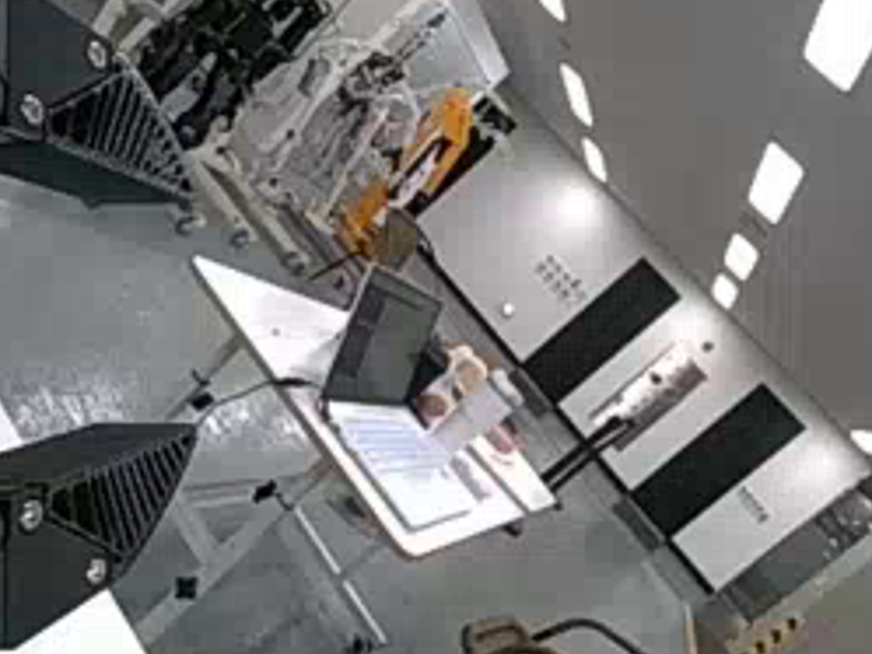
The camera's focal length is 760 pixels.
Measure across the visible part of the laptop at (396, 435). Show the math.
Physical size: about 39.2 cm
Endpoints: (368, 276), (413, 530)
Size in the image = sqrt((413 - 368)^2 + (530 - 276)^2) = 258 px
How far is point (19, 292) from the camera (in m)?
2.156
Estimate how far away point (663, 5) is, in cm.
455.2
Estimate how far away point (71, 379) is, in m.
2.058
